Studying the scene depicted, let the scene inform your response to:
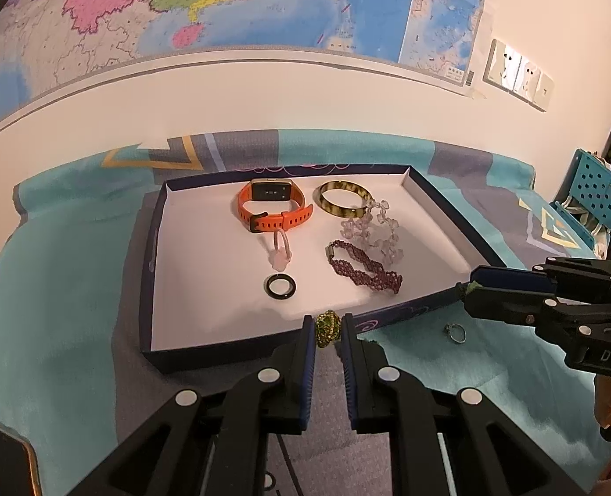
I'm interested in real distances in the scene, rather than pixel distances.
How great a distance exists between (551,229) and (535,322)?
397 mm

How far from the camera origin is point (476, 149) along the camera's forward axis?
420mm

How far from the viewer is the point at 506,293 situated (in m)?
0.111

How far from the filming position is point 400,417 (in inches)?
2.27

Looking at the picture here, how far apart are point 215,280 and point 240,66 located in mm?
251

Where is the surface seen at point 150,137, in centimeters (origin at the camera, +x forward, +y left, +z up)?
(28.8, 20.3, 14.3)

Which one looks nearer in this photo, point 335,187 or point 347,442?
point 347,442

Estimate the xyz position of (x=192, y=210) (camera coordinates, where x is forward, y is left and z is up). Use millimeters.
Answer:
(253, 113, 38)

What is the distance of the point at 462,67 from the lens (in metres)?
0.307

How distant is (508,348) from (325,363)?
0.162 meters

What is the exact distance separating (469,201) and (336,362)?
310 mm

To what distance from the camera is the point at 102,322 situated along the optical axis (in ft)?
0.518

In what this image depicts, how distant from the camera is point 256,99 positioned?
29.9 centimetres

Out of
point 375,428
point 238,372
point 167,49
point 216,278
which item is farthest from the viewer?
point 167,49

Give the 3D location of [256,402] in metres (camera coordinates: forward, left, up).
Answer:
(0.067, 0.015, -0.044)

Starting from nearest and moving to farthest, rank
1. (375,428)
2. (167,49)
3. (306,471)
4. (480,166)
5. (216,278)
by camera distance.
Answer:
1. (375,428)
2. (306,471)
3. (216,278)
4. (167,49)
5. (480,166)

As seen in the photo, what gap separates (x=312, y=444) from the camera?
0.408 feet

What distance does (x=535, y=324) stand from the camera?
9.4 centimetres

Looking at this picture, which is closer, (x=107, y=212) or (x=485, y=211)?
(x=107, y=212)

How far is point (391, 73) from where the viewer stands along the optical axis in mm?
306

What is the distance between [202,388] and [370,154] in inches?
13.87

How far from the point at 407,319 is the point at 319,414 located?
9.9 centimetres

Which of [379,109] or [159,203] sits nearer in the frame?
[159,203]
